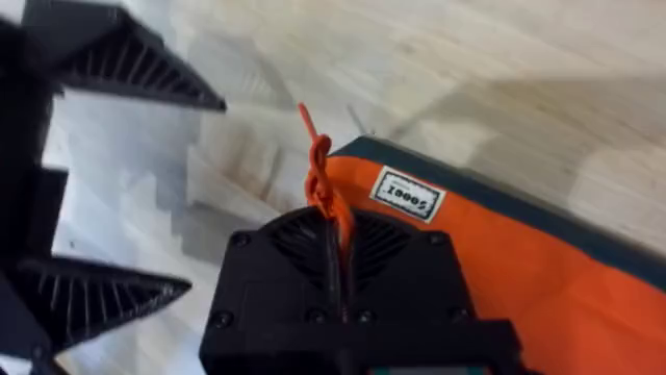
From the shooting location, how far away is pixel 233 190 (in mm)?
300

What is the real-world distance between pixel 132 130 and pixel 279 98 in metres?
0.147

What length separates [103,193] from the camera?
13.80 inches

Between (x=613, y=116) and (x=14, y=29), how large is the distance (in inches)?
12.21

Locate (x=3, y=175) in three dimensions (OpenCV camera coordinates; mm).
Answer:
(-170, -4, 193)

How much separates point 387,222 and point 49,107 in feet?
0.673

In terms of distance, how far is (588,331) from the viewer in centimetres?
20.8

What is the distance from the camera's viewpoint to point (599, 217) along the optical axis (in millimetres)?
214

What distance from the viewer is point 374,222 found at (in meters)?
0.175

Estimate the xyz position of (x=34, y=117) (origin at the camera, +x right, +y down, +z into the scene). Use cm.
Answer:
(-16.4, -3.5, 20.6)

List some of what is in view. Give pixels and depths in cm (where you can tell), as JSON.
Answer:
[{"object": "white label", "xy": [405, 195], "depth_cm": 20.7}, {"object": "bag", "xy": [541, 272], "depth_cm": 20.6}, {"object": "orange zipper pull cord", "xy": [316, 171]}]

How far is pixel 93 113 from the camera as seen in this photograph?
34.5 centimetres

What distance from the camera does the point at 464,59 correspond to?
0.230 meters

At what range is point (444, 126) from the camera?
238 millimetres

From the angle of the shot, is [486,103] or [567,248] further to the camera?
[486,103]

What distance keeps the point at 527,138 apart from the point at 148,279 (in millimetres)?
223

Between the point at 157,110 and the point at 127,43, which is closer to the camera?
the point at 127,43

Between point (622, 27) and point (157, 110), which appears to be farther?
point (157, 110)
